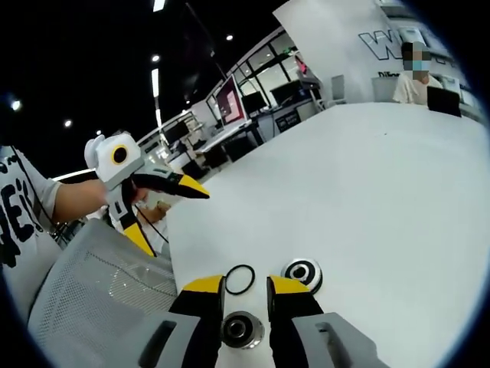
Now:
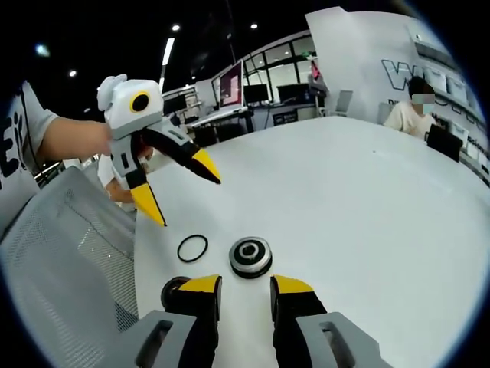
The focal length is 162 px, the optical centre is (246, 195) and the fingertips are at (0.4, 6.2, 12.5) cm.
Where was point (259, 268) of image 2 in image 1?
[313, 287]
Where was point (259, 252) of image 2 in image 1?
[309, 272]
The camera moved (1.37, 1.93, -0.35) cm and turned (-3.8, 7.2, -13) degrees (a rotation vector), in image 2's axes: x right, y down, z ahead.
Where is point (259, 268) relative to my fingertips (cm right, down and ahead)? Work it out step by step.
Same point in image 1: (313, 287)
Lens distortion: too large to triangulate
Depth: about 13.9 cm
Right of the camera: about 1.2 cm
Down from the camera: about 6.7 cm
Offset = (right, down, depth) - fingertips = (1.2, 6.7, 13.9) - (0.4, 6.2, 12.5) = (0.8, 0.5, 1.4) cm
Would the fingertips close on that exact spot? maybe
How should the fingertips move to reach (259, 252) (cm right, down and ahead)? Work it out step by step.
Same point in image 1: (309, 272)
Lens distortion: too large to triangulate
Depth: about 14.8 cm
Right of the camera: about 1.2 cm
Down from the camera: about 5.4 cm
Offset = (right, down, depth) - fingertips = (1.2, 5.4, 14.8) - (0.4, 6.2, 12.5) = (0.8, -0.8, 2.3) cm
Would the fingertips close on that exact spot? no
